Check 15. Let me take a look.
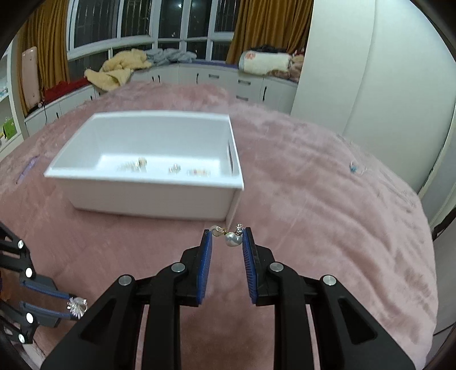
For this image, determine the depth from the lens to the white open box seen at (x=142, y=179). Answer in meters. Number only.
0.177
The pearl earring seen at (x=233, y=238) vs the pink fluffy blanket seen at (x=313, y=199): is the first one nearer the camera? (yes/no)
yes
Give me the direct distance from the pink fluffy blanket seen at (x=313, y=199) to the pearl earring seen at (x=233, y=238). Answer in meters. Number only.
0.245
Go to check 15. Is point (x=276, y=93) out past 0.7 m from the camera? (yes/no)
yes
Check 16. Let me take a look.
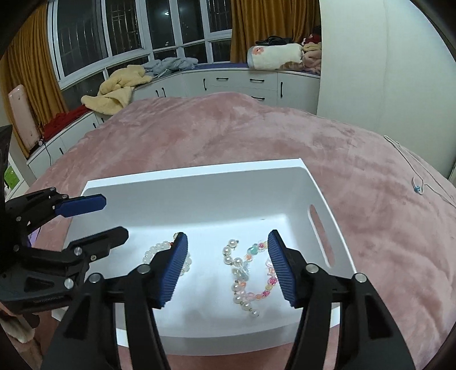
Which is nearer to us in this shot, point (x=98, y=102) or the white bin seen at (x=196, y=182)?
white bin seen at (x=196, y=182)
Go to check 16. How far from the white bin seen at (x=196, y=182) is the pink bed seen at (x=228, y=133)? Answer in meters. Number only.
0.265
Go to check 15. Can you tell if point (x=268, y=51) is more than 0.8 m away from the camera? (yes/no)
yes
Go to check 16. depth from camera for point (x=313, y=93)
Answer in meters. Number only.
1.071
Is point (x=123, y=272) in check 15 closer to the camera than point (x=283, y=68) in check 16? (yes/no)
yes
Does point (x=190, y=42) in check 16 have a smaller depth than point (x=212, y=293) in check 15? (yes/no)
no
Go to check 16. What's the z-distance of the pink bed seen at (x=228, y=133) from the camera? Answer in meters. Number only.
0.423
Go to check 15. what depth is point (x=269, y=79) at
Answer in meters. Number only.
1.253
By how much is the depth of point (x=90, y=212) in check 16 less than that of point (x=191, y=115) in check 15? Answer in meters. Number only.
0.120
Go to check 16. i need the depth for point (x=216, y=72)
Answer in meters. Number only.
1.390
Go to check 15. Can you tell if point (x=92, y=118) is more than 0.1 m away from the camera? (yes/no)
yes
